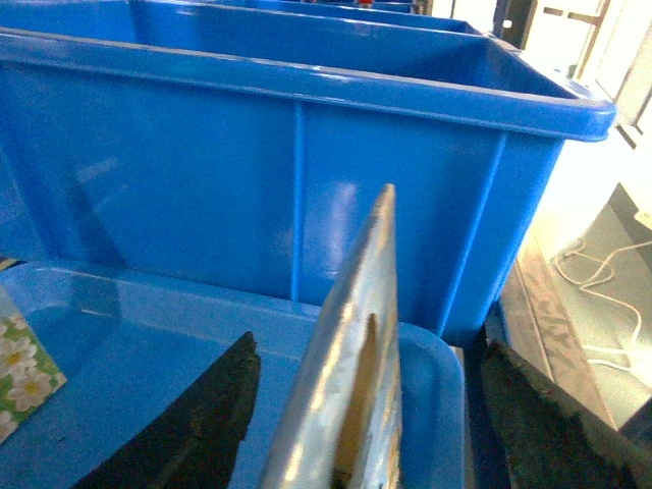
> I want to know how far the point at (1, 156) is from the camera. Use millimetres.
~246 millimetres.
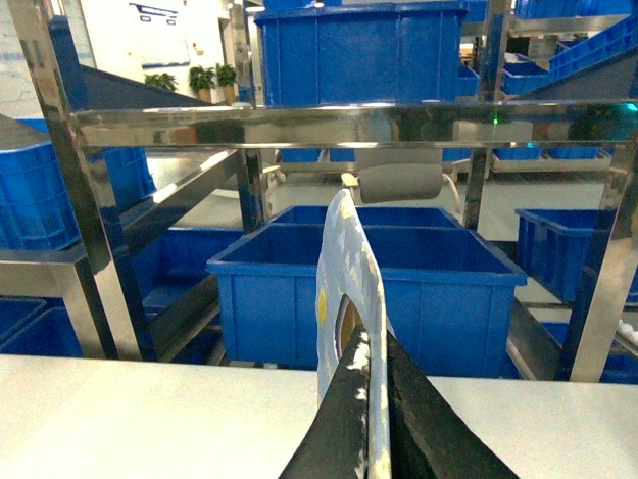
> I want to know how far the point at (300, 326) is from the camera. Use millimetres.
~646 millimetres.
